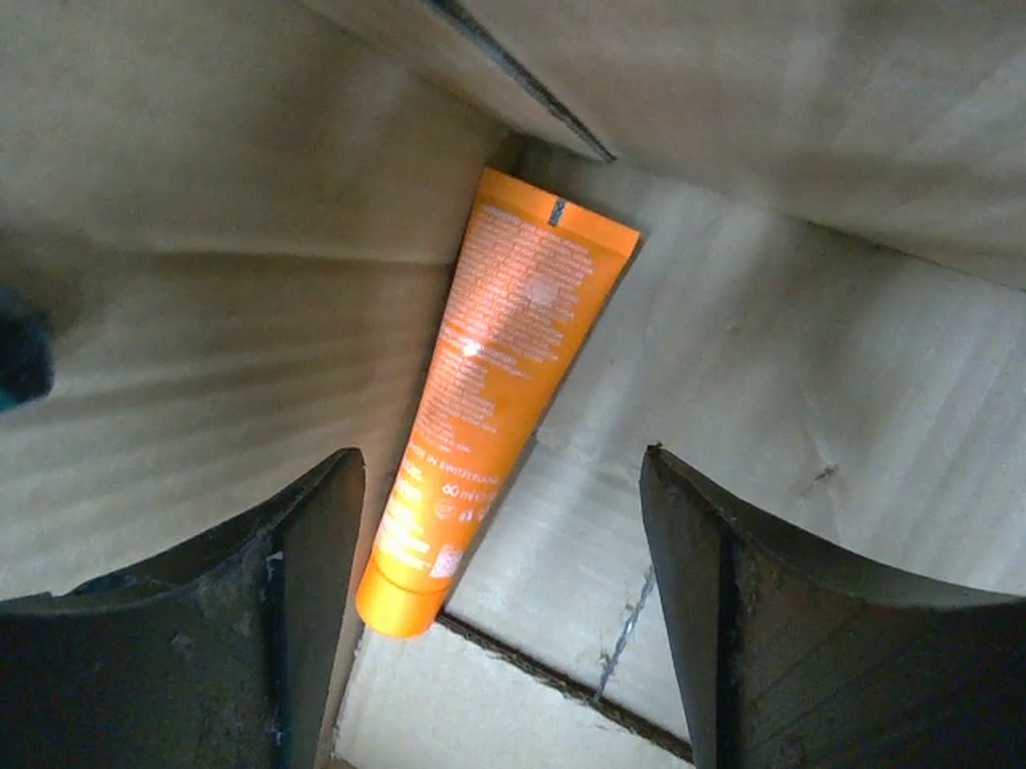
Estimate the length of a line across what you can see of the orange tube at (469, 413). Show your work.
Actual span ~ 15.9 cm
Endpoints: (374, 629), (563, 201)
Apparent span = sqrt((563 - 374)**2 + (629 - 201)**2) = 468 px
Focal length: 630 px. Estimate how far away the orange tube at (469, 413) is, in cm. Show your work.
Distance = focal length * actual span / apparent span = 630 * 15.9 / 468 = 21.4 cm
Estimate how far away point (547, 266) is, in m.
0.195
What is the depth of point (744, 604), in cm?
8.5
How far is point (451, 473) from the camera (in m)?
0.209
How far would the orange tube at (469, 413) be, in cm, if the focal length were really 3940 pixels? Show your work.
Distance = focal length * actual span / apparent span = 3940 * 15.9 / 468 = 133.9 cm
